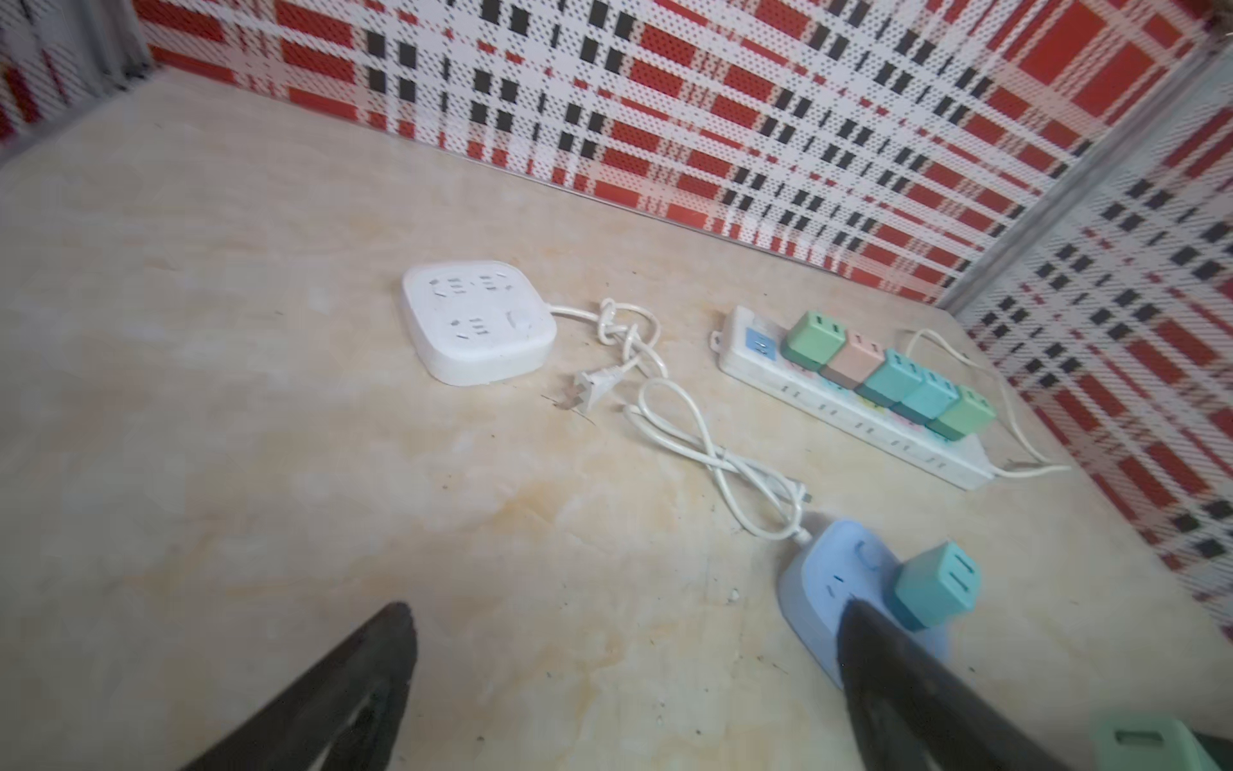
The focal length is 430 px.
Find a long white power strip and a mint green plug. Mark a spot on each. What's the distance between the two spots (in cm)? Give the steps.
Long white power strip: pixel (747, 346), depth ≈ 42.3 cm
Mint green plug: pixel (815, 338), depth ≈ 40.9 cm
Difference across the image ≈ 6.1 cm
Depth difference = 42.3 - 40.9 = 1.4 cm
Total distance = √(difference across the image² + depth difference²) = √(6.1² + 1.4²) = 6.3 cm
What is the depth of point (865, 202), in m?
0.694
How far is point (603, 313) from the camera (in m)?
0.379
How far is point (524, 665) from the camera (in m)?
0.220
